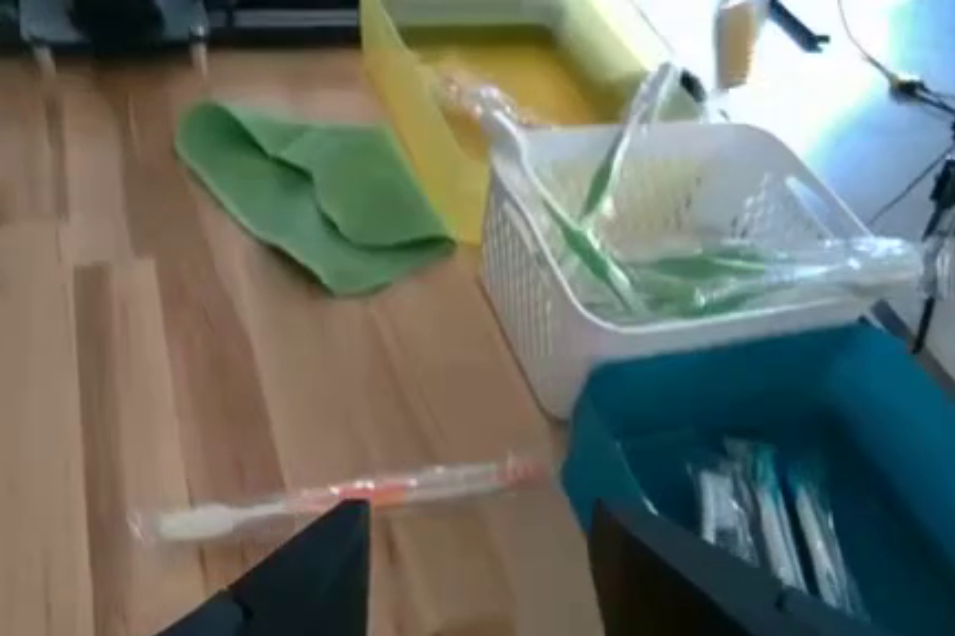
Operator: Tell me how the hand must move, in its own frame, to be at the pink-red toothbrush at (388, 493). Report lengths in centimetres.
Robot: 2.8 to the left, then 10.9 down, then 21.3 forward
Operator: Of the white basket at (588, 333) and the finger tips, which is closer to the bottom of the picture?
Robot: the finger tips
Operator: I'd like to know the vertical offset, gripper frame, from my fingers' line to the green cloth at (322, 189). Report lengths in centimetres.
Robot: 1.9 up
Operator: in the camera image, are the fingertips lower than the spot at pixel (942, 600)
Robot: no
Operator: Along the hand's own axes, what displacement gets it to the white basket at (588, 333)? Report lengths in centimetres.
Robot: 6.3 to the right, then 3.1 down, then 21.6 forward
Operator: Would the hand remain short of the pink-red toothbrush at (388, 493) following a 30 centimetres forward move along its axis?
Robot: no
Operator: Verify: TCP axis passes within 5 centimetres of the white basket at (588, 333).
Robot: no
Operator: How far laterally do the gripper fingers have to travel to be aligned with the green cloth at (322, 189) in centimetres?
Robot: 7.6 to the left
